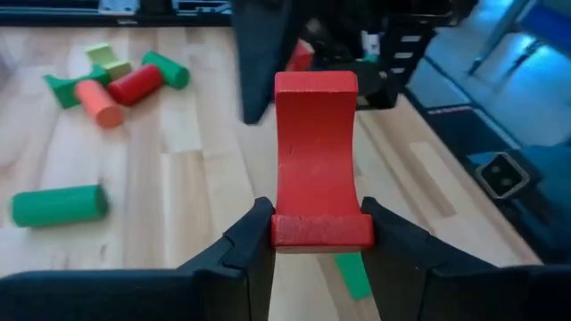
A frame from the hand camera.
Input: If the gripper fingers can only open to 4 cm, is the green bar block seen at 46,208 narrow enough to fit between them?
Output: yes
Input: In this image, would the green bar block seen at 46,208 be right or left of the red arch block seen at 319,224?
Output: left
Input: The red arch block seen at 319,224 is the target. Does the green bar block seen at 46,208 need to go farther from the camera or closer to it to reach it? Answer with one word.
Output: closer
